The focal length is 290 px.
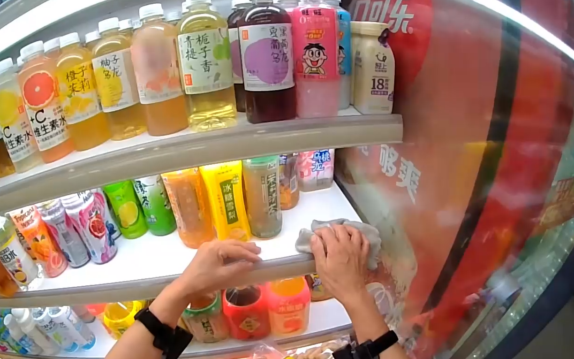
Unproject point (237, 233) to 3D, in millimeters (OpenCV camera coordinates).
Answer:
(-84, 91, 479)

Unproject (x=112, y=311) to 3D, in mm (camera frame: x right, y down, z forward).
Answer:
(-384, 277, 497)

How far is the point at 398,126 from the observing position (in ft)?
1.253

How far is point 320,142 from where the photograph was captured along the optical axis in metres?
0.378

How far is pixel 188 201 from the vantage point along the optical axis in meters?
0.450

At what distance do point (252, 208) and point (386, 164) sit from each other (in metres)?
0.246

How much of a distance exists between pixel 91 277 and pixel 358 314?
0.472m

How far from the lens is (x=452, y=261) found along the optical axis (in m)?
0.332

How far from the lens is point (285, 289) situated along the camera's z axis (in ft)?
1.801

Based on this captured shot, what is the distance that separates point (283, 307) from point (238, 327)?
4.40 inches

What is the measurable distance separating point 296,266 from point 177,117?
0.312 meters

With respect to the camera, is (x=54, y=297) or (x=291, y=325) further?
(x=291, y=325)

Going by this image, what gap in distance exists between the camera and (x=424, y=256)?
43.9 centimetres

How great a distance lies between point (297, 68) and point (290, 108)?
5.7 centimetres

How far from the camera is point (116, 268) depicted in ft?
1.470

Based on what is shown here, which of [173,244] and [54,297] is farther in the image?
[173,244]

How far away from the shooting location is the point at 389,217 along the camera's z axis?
0.503 meters

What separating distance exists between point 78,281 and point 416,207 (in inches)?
27.75

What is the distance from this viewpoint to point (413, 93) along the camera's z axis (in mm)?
381

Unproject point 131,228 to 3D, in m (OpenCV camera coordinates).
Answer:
(-0.308, 0.089, 0.508)
